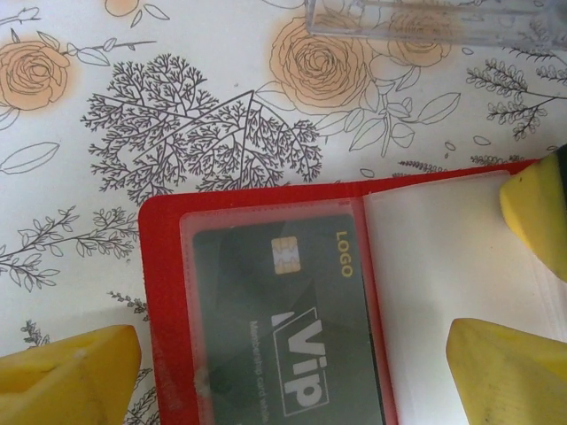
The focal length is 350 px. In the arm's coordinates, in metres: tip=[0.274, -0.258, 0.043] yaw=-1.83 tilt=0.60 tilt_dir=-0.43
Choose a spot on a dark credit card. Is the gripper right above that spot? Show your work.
Dark credit card: pixel (290, 349)
Spot straight below the gripper: (288, 330)
Offset right in the picture ≈ 0.000 m
Offset up in the picture ≈ -0.005 m
Picture right, in the arm's axes = (cos(yaw), sin(yaw)) = (cos(-1.83), sin(-1.83)) = (-0.256, -0.967)
Picture up, in the arm's axes = (-sin(yaw), cos(yaw)) = (0.967, -0.256)
Move = offset right * picture right + offset up * picture up = 0.000 * (-0.256, -0.967) + (-0.005) * (0.967, -0.256) = (-0.005, 0.001) m
Goal = tip + move = (0.274, -0.258) + (-0.005, 0.001) = (0.269, -0.257) m
Length of the move = sqrt((-0.005)^2 + 0.001^2) = 0.005 m
Lined up (within 0.02 m)? 0.005 < 0.02, so yes
